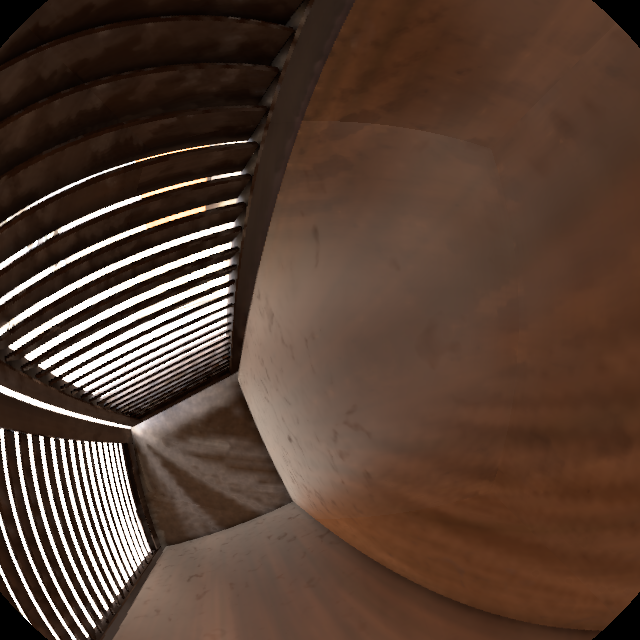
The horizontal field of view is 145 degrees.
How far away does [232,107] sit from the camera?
0.12m

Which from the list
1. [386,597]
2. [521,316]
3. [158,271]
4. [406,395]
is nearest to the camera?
[521,316]

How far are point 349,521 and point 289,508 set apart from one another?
16.83 inches

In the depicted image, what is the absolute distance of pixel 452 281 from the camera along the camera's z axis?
9.2 cm

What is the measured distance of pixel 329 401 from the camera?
0.22 m

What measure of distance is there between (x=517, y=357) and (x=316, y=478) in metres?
0.35

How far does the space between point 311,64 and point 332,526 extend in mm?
603

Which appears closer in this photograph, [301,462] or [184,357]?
[301,462]

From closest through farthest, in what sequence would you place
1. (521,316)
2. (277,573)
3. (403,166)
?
1. (521,316)
2. (403,166)
3. (277,573)

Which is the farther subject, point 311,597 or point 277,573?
point 277,573

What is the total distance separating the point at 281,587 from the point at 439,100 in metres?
0.53

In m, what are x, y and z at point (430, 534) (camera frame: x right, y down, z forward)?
(0.085, 0.165, 0.132)

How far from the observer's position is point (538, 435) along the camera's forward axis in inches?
2.60

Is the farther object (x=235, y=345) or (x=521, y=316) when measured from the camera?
(x=235, y=345)

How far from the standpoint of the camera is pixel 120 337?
0.67 metres

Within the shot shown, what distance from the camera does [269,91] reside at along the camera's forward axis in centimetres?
12.5

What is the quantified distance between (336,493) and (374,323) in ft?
0.86

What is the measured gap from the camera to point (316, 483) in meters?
0.34

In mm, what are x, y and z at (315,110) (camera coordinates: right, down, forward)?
(-3, -139, 128)

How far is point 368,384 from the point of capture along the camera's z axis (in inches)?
6.35

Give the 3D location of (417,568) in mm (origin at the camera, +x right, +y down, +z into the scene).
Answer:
(98, 250, 153)

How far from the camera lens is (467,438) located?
0.324ft

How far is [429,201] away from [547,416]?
0.321 ft
